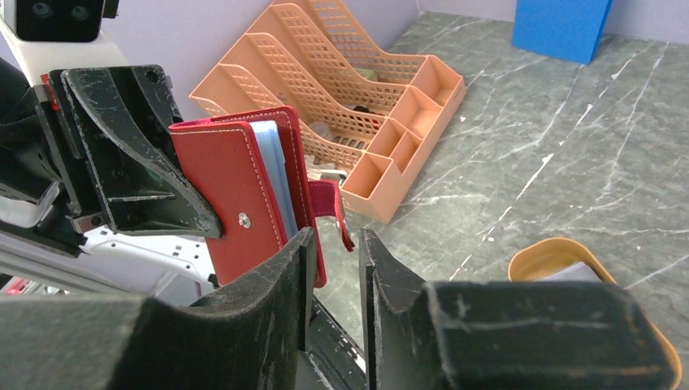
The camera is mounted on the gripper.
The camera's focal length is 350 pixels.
The distance from the camera to point <555, 196> minus the distance to point <6, 173> comes out to 26 centimetres.
The distance from the camera to point <314, 151> minus the distance to point <58, 176> comes out to 52 centimetres.
The distance from the camera to point <594, 40> minus the distance to point <23, 224> comes out to 16 centimetres.
As the crow flies, point <6, 173> to point <457, 98> is 66 centimetres.
The range from the camera to point <457, 98> is 69 centimetres.
